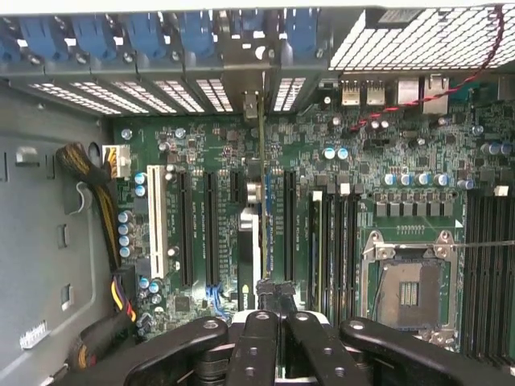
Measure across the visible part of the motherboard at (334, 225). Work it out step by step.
Physical size ≈ 27.2 cm
Edges: (120, 227), (467, 225)
Size in pixels = √((467 - 120)² + (227 - 225)²) = 347 px
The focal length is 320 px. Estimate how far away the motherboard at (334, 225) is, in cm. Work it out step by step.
Distance = focal length · physical size / size in pixels = 320 · 27.2 / 347 = 25.1 cm
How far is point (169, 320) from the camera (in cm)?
25.6
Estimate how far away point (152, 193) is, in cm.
23.5
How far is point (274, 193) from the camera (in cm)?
24.7
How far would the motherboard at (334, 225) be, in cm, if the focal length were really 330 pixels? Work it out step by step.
Distance = focal length · physical size / size in pixels = 330 · 27.2 / 347 = 25.9 cm
